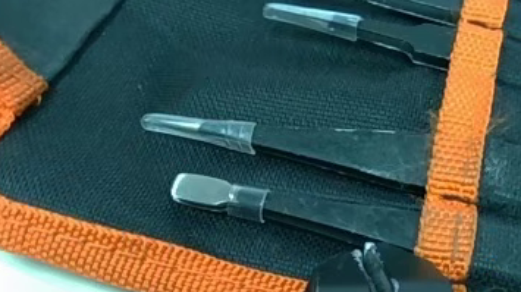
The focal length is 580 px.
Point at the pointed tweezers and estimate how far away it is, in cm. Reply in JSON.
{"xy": [354, 222], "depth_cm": 10.3}
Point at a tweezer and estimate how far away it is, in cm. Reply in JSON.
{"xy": [438, 5], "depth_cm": 13.2}
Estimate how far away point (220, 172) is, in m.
0.11
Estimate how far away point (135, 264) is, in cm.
10.3
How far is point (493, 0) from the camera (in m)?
0.13
